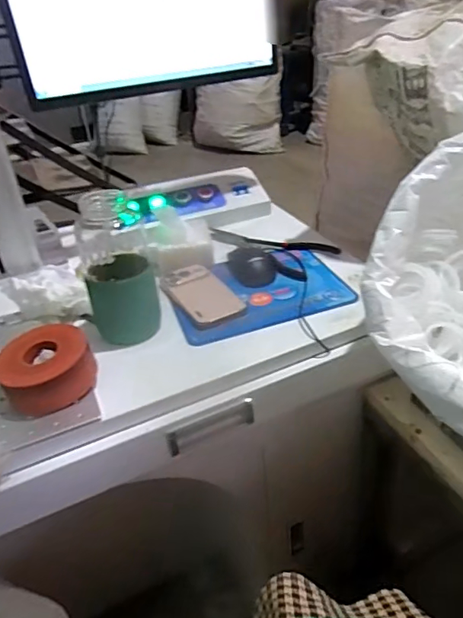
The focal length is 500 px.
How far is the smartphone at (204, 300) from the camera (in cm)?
75.1
